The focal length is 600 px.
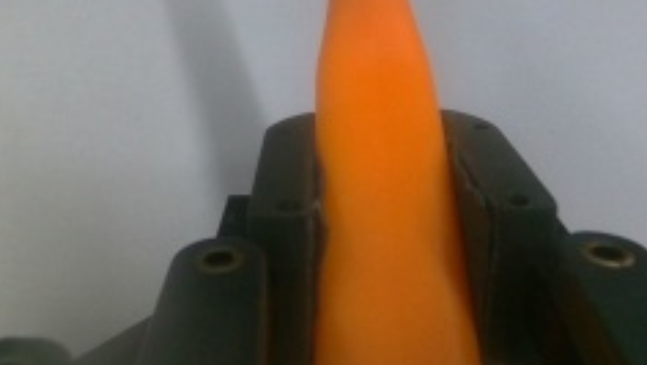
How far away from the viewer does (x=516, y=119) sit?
0.634ft

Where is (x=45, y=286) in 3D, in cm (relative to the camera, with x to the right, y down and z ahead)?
(-6.5, 2.4, 14.2)

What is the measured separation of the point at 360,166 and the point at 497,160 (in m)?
0.02

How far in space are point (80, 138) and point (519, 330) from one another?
0.13m

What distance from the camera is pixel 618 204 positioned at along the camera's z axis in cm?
18.2

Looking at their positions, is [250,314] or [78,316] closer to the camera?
[250,314]

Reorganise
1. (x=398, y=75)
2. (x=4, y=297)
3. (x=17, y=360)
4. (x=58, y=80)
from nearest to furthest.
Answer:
(x=17, y=360) → (x=398, y=75) → (x=4, y=297) → (x=58, y=80)

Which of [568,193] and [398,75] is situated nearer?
[398,75]

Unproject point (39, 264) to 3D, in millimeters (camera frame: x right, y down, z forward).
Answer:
(-68, 19, 144)

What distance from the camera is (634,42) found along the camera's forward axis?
22.4 centimetres

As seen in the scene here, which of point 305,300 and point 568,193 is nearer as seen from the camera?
point 305,300

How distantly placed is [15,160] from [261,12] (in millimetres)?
91

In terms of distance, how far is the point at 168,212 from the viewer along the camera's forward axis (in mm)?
157

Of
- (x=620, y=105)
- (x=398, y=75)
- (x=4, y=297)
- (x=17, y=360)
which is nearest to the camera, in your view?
(x=17, y=360)

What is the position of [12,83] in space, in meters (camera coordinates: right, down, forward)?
(-0.090, -0.029, 0.169)

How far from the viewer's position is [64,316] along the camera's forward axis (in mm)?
139

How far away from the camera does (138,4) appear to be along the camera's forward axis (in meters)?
0.19

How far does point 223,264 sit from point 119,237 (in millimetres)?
88

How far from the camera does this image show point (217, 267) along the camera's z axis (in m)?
0.07

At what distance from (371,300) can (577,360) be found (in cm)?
2.4

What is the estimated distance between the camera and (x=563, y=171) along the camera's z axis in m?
0.18

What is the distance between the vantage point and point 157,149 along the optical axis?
16.6 centimetres
